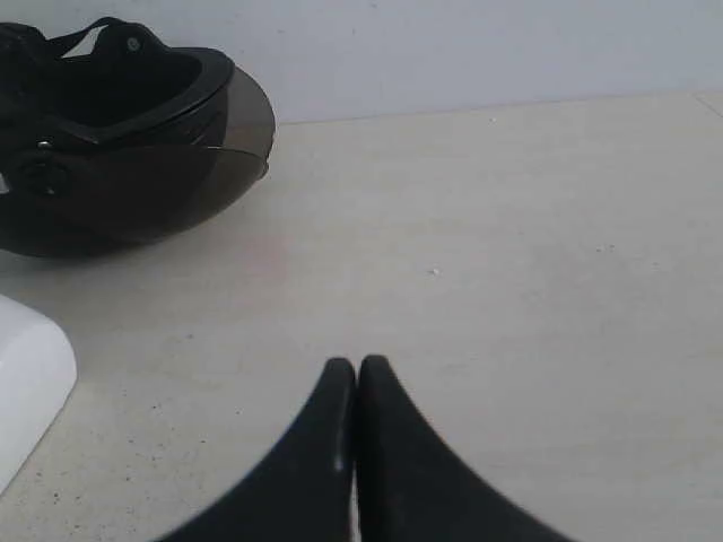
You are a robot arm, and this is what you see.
Question: What vertical jog, in the gripper's own frame, puts the fingertips in line with the helmet seen at column 113, row 147? Reply in plain English.
Answer: In the tool frame, the up-or-down offset from the tool line to the helmet seen at column 113, row 147 is 0.3 inches up.

Question: What is the forward (approach-axis) distance from the jaw tips to the helmet seen at column 113, row 147? Reply in plain English.
Answer: Moving straight along its axis, the tool tip reaches the level of the helmet seen at column 113, row 147 after 9.8 inches.

Question: Compute the lateral displacement of the helmet seen at column 113, row 147 from the center of the fingertips. Reply in plain English.
Answer: Seen from the wrist camera, the helmet seen at column 113, row 147 is offset from the fingertips by 5.9 inches to the left.

